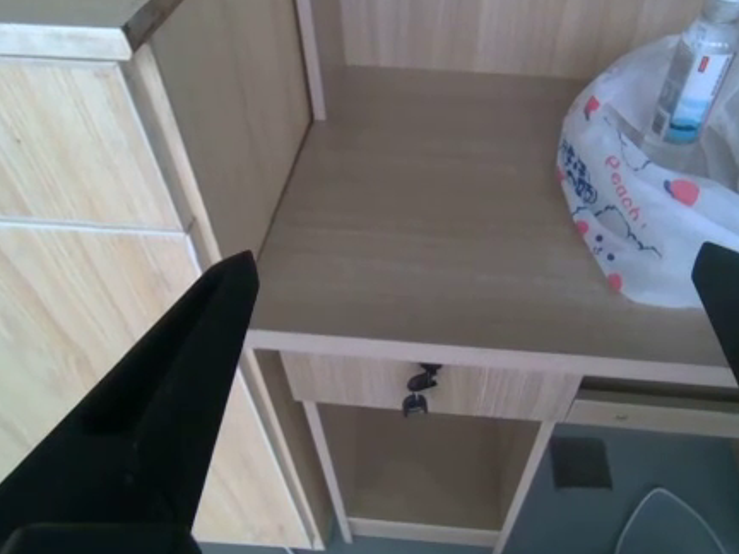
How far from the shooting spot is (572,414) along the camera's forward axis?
0.546 metres

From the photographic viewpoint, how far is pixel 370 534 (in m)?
0.974

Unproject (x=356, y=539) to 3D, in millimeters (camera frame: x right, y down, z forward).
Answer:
(-20, 463, 986)

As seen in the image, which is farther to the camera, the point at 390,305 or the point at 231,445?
the point at 231,445

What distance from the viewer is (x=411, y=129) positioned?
2.161ft

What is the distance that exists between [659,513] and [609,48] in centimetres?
84.4

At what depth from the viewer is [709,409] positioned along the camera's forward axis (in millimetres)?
500

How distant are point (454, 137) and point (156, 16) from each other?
37.9cm

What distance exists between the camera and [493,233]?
0.548m

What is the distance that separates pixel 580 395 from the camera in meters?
0.525

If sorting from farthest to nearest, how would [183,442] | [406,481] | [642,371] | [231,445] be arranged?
[406,481]
[231,445]
[642,371]
[183,442]

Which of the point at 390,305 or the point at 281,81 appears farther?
the point at 281,81

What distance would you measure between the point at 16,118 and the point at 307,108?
13.48 inches

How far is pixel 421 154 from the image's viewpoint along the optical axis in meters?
0.628

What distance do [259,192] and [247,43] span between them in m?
0.126

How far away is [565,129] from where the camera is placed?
0.576 metres

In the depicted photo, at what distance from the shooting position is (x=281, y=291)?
511 mm

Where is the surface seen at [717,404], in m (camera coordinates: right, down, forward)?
(0.328, 0.120, 0.501)

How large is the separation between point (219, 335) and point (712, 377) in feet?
1.509

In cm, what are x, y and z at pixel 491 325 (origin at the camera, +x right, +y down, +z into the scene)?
(10.5, 4.2, 47.5)

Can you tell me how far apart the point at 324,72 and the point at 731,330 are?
607 mm

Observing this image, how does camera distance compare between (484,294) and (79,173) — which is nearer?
(79,173)

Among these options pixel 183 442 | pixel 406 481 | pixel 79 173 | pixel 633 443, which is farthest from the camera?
pixel 633 443
